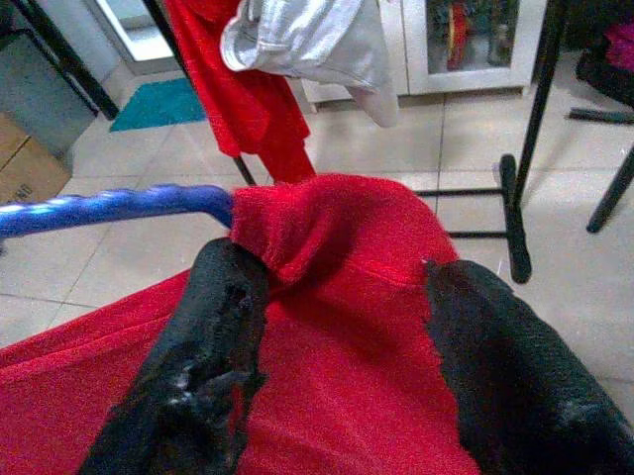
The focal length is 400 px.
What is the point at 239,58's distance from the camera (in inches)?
23.30

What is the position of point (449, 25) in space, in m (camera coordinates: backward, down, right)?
(-1.026, -0.533, 0.348)

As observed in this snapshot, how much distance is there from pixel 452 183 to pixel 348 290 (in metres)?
0.970

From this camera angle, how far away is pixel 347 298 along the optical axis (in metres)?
0.108

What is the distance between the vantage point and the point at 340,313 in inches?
4.36

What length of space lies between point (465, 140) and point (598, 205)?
36.3 cm

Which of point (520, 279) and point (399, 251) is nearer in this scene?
point (399, 251)

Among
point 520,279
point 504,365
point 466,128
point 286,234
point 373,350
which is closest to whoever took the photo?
point 504,365

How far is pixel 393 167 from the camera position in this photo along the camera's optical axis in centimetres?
107.8

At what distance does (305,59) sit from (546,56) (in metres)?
0.387

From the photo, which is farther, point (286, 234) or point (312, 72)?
point (312, 72)

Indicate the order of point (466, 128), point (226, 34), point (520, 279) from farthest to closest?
point (466, 128) → point (520, 279) → point (226, 34)

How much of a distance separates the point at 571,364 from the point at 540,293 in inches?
34.55

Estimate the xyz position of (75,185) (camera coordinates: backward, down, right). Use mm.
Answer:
(-1353, -158, -805)

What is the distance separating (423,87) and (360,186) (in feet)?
3.723

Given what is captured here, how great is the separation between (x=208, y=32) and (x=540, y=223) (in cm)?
78.4

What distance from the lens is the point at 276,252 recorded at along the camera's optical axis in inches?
3.44

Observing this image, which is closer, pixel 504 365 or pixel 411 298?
pixel 504 365

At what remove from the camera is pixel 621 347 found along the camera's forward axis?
73.4 cm

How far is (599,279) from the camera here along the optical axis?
805 millimetres

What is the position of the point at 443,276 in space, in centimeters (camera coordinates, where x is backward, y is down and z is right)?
(-8.9, 1.0, 2.9)

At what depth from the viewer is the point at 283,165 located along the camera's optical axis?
0.819m

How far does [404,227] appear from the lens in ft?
0.321
